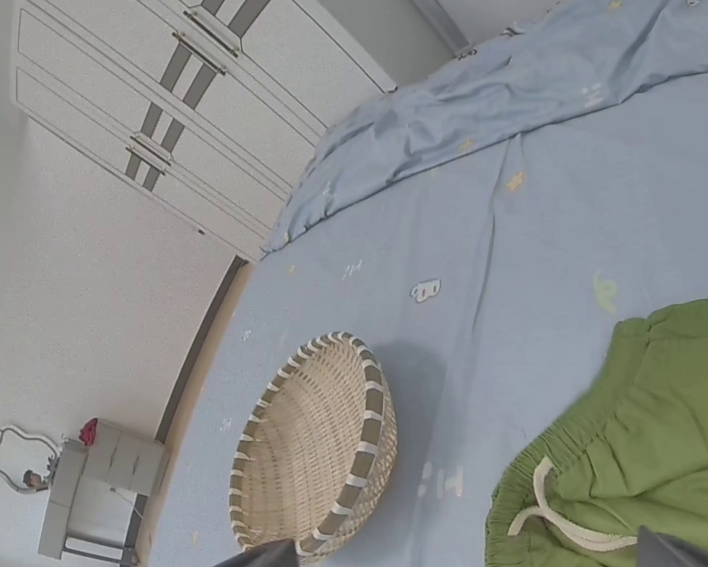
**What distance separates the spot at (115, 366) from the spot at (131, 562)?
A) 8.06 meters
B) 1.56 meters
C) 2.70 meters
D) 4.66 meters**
B

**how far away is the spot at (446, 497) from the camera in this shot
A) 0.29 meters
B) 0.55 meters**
A

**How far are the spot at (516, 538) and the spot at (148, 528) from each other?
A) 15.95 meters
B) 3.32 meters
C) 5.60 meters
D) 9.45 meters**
B

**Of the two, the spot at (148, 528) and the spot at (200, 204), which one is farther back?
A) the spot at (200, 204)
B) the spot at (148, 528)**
B

